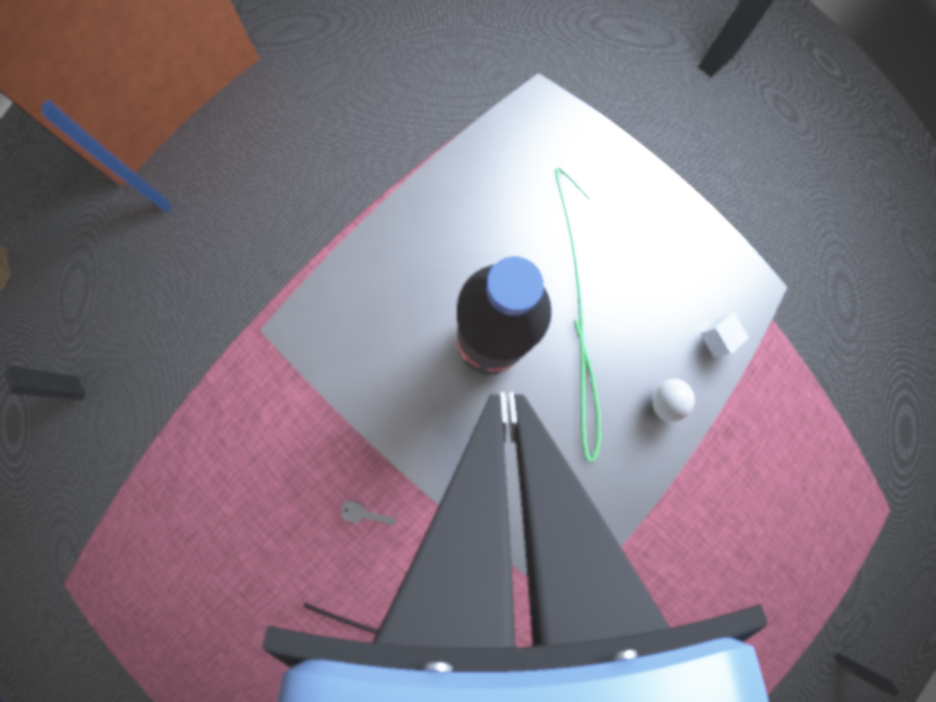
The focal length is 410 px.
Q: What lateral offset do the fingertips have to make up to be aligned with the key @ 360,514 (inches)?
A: Left 4.7 in.
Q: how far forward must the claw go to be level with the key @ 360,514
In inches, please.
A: 4.4 in.
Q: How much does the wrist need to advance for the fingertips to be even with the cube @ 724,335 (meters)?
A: 0.217 m.
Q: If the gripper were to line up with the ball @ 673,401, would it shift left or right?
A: Right.
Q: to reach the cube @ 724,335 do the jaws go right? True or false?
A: True.
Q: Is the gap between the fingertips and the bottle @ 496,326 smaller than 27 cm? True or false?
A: True.
